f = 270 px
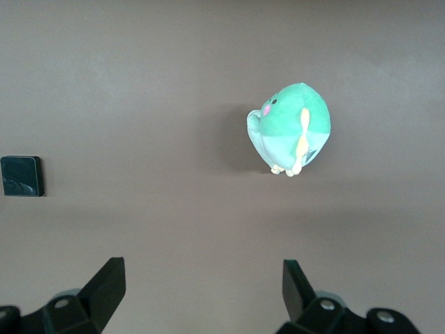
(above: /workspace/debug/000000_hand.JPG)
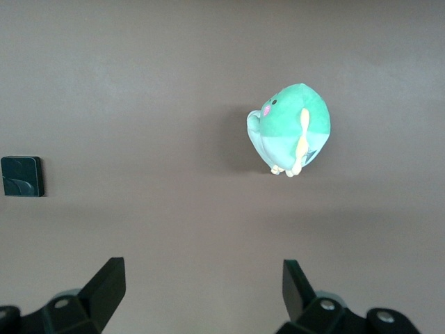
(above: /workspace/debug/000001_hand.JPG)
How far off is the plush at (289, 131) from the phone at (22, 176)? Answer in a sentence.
The actual distance between the phone at (22, 176) and the plush at (289, 131) is close to 0.541 m.
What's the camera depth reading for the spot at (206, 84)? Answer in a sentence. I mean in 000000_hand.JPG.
The camera is separated from the spot at (206, 84) by 0.532 m.
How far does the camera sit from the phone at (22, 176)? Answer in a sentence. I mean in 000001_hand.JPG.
The phone at (22, 176) sits 0.548 m from the camera.
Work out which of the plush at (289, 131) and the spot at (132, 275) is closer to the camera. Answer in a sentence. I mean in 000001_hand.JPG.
Of the plush at (289, 131) and the spot at (132, 275), the one in front from the camera's view is the plush at (289, 131).
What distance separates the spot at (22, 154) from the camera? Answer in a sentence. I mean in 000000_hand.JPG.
The distance from the camera to the spot at (22, 154) is 0.557 m.
